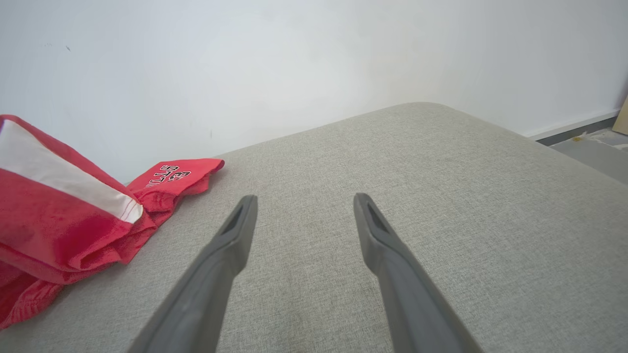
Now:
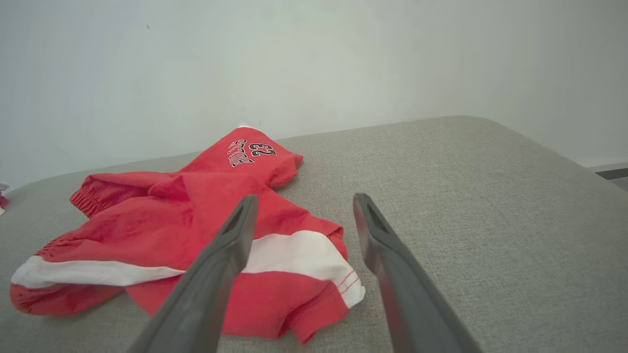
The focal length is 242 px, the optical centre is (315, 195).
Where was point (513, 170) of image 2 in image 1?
[461, 152]
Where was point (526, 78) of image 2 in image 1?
[466, 57]
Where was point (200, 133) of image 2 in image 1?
[148, 155]
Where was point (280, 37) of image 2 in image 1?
[216, 44]
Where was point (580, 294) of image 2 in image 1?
[538, 276]
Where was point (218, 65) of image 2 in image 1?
[154, 82]
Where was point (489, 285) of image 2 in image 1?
[446, 282]
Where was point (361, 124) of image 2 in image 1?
[316, 123]
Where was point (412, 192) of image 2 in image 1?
[364, 192]
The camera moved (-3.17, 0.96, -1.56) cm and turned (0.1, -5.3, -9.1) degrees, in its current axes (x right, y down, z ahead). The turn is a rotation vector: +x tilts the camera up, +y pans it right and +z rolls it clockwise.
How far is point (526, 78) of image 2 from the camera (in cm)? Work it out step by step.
In image 1: (466, 57)
Lens distortion: too large to triangulate
Estimated depth ~ 57.0 cm
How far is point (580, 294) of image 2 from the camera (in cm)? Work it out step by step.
In image 1: (538, 276)
Lens distortion: too large to triangulate
Estimated depth ~ 15.7 cm
